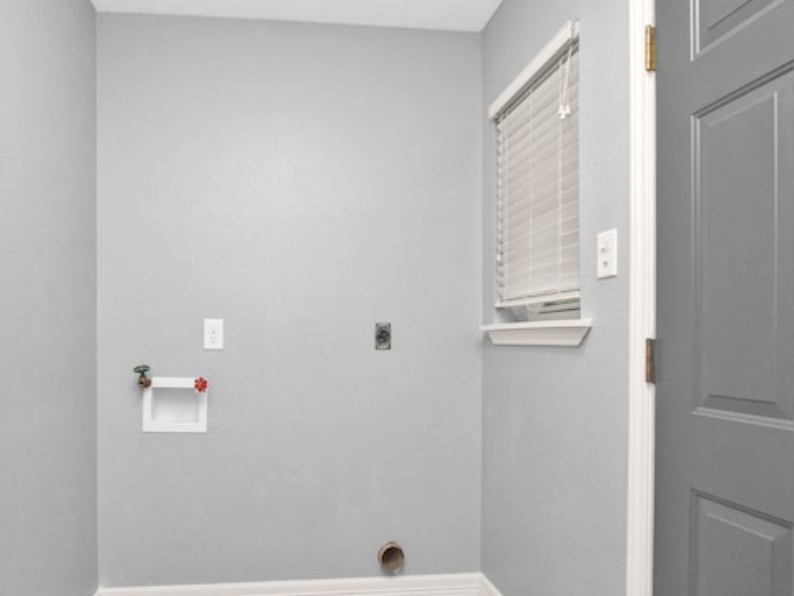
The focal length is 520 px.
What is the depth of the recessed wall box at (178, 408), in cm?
216.8
